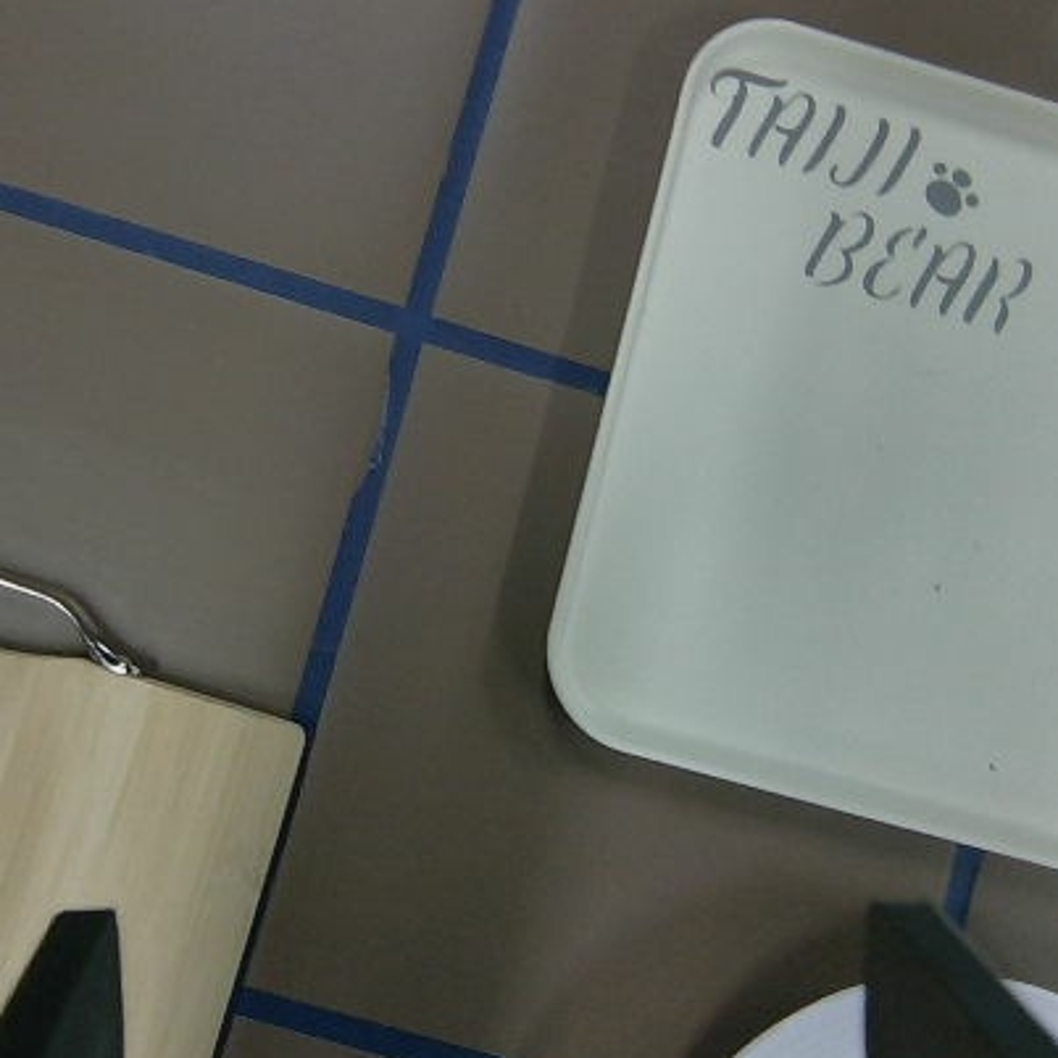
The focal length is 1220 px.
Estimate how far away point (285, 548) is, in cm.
42.8
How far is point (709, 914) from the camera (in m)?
0.425
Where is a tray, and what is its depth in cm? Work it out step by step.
Position in the image: (896, 556)
Edge pixels: (873, 816), (1048, 103)
Size in pixels = sqrt((1048 - 873)^2 + (816 - 103)^2) = 734 px
Actual size: about 27.6 cm
Distance = focal length * actual size / size in pixels = 1220 * 27.6 / 734 = 45.9 cm
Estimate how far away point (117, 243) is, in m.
0.436
